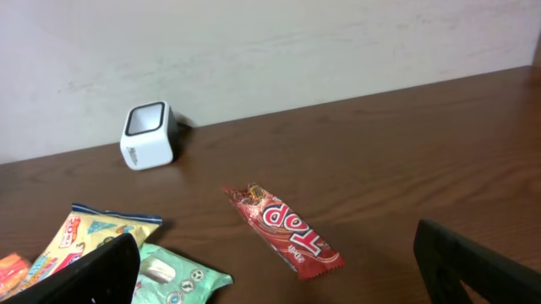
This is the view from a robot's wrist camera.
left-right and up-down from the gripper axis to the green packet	Left by 0.084m, down by 0.142m.
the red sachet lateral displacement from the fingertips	Right by 0.029m.
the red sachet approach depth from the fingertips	0.142m.
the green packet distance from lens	0.251m.
